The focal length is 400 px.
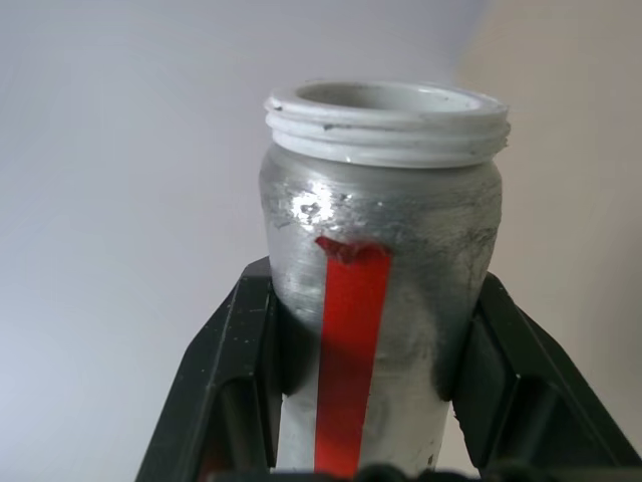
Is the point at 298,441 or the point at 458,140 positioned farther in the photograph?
the point at 298,441

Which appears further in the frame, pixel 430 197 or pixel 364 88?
pixel 364 88

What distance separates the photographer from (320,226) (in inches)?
2.36

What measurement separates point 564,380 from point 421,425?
1.18 inches

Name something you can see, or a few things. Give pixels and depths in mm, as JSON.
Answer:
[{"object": "jar", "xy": [376, 271], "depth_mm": 60}]

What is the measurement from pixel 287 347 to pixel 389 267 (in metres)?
0.028

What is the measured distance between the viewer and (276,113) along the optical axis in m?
0.063

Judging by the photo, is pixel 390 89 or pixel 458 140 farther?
pixel 390 89

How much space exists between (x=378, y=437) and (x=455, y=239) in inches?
1.72

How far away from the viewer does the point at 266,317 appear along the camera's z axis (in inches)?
2.69

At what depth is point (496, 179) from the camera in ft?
0.212

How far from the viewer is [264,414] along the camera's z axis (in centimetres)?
6.3

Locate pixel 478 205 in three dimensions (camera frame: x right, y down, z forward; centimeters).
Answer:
(2.4, -0.6, 6.1)

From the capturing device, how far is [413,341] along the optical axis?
6.6 centimetres

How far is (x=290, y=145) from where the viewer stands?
0.062 meters

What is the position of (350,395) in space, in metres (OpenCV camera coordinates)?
(0.005, 0.028, 0.072)

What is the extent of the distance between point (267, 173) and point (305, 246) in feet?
0.048

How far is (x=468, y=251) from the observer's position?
0.205ft
